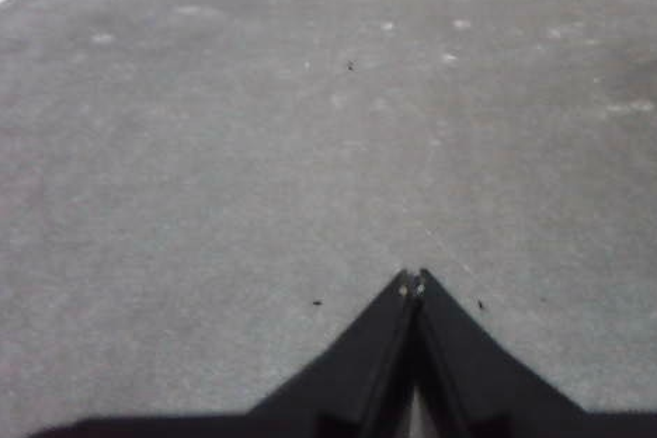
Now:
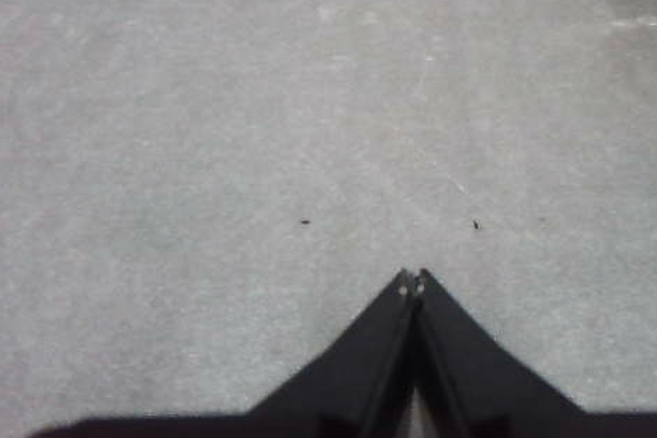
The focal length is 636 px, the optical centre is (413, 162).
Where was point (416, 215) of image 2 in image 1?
hidden
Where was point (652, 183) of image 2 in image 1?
[649, 263]
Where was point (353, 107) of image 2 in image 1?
[363, 190]
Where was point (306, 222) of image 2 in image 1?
[318, 303]
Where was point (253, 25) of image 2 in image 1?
[269, 113]
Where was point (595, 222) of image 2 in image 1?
[596, 302]
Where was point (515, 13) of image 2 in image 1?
[516, 99]
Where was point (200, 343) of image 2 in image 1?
hidden
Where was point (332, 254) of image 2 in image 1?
hidden
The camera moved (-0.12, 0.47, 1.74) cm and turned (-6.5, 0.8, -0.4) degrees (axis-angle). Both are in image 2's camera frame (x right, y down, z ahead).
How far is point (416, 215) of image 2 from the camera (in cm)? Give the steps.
In image 1: hidden, so can't triangulate
Depth ≈ 27.5 cm
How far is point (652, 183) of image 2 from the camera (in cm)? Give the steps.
In image 1: (649, 263)
Lens distortion: small
With the camera's turn undone = (649, 263) rotated by (6.5, -0.8, 0.4) degrees = (636, 191)
Disparity in x = 636 - 652 = -16 px
Pixels from centre = 636 - 413 = 223 px
Depth = (focal length × move right - pixels from centre × move ahead) / disparity = (636 × (-0.12) - 223 × 1.74) / (-16) = (-76.32 - 388.02) / (-16) = -464.34 / (-16) = 29.0 cm
